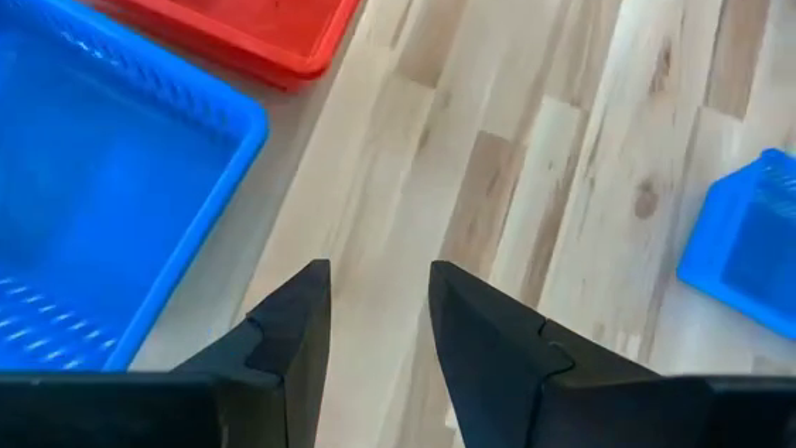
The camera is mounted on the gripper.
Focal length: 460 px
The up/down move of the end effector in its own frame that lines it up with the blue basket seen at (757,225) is 9.4 centimetres down.
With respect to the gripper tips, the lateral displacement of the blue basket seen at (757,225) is 33.8 centimetres right.
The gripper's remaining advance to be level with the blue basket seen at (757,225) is 26.0 centimetres.
